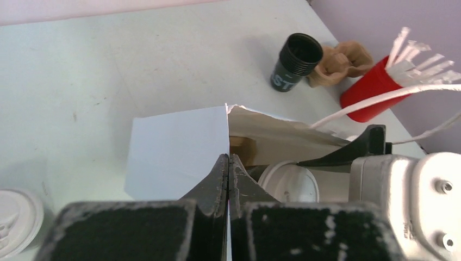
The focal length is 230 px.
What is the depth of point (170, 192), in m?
0.194
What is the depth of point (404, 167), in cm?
9.1
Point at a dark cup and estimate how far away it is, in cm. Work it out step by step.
Pixel: (298, 60)
Opposite edges: (280, 91), (311, 36)
Size in pixels = √((311 - 280)² + (91 - 36)²) = 63 px
True size ≈ 14.3 cm
Depth = focal length × true size / size in pixels = 230 × 14.3 / 63 = 52.2 cm
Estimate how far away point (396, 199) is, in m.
0.090
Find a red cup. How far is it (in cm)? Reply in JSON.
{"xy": [377, 84], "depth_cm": 54.1}
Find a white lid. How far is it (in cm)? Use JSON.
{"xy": [21, 206], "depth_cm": 29.3}
